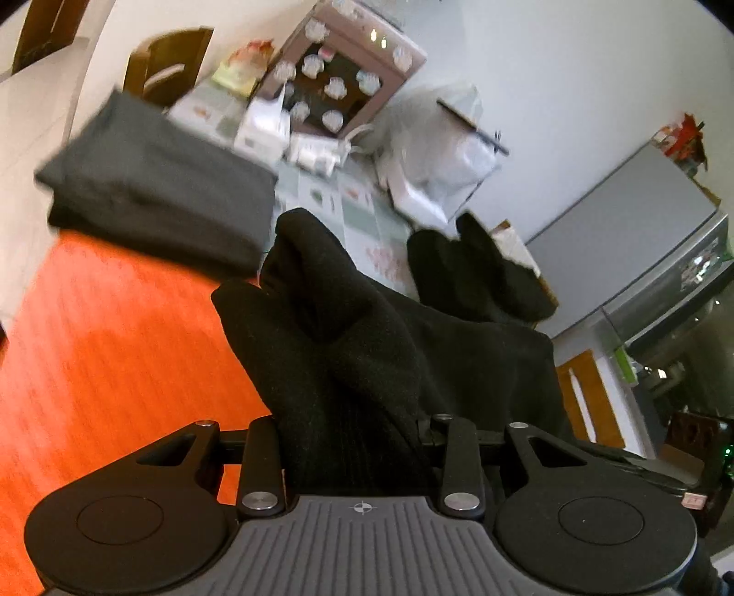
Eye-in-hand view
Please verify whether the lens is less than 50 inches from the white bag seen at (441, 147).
Yes.
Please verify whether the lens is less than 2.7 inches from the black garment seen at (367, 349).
No.
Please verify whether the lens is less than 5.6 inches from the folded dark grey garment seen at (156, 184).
No.
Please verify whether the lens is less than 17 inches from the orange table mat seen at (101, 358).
Yes.
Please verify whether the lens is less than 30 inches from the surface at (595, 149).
No.
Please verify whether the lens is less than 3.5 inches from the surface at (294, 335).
No.
